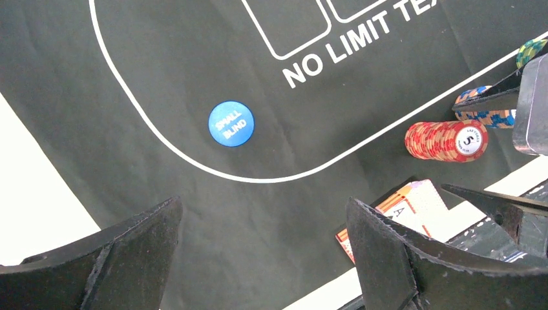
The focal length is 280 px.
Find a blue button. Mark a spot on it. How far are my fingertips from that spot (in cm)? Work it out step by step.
Where the fingertips would meet: at (263, 203), depth ≈ 14.8 cm
Blue button: at (230, 123), depth ≈ 30.0 cm
Ahead = object depth - fingertip depth = 30.0 - 14.8 = 15.2 cm
Right of the fingertips ≈ -4.4 cm
Down from the fingertips ≈ -6.1 cm
Total distance = √(ahead² + right² + down²) = √(15.2² + (-4.4)² + (-6.1)²) = 17.0 cm
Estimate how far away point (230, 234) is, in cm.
32.1
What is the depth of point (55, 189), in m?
0.297
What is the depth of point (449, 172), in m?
0.333
